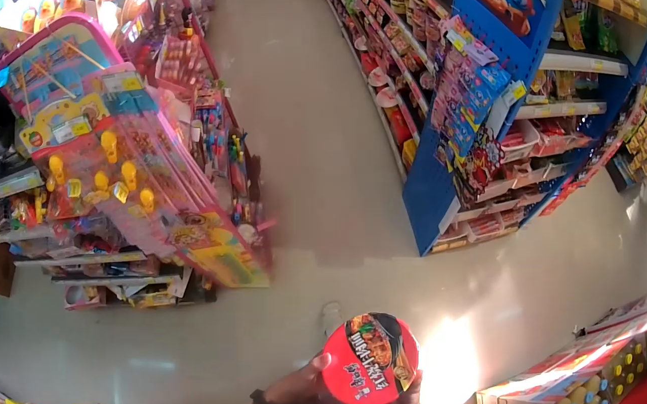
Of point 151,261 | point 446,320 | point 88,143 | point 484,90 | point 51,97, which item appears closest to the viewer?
point 51,97

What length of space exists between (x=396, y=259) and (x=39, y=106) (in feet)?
5.419

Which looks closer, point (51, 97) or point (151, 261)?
point (51, 97)

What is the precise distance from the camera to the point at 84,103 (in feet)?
1.319

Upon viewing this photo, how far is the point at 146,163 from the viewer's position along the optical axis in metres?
0.580

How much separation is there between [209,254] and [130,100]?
0.743 metres

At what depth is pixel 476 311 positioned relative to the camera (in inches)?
58.96

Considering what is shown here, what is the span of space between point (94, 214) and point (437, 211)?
4.262ft

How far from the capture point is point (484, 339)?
4.499 feet

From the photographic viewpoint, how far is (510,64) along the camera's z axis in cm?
62.7

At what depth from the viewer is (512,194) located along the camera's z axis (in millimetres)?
1294

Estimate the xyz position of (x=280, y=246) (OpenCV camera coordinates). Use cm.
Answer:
(-24.3, 25.2, 173.4)

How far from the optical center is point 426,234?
1460mm

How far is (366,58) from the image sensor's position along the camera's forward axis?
2.098 metres

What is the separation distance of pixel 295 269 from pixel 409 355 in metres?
1.371

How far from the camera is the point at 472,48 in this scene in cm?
72.0

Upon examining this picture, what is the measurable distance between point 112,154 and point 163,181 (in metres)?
0.161

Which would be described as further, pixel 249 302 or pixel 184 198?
pixel 249 302

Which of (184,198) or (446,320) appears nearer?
(184,198)

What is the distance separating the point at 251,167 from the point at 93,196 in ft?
3.388

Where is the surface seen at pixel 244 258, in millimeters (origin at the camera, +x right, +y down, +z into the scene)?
(-308, 227, 1186)

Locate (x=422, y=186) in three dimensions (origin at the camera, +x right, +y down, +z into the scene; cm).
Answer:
(47.0, -6.7, 140.7)

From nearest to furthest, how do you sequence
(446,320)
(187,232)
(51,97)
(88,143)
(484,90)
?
1. (51,97)
2. (88,143)
3. (484,90)
4. (187,232)
5. (446,320)
